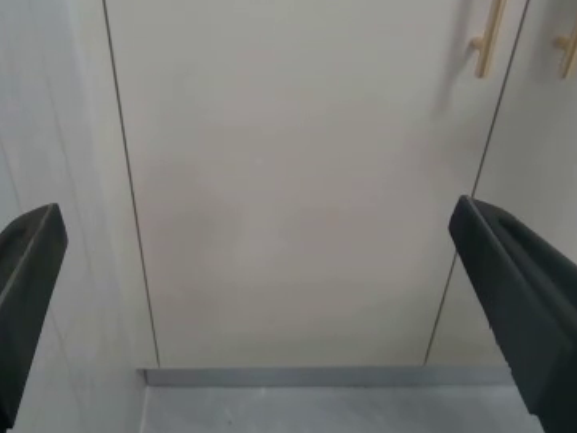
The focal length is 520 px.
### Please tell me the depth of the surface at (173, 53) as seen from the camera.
~55.7 cm

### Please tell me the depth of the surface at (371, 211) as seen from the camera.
~71.0 cm

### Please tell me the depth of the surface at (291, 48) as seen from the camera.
~56.8 cm

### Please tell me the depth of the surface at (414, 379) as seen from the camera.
~97.4 cm

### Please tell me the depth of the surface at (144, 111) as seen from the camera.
~58.8 cm

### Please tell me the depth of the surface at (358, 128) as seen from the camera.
~63.4 cm

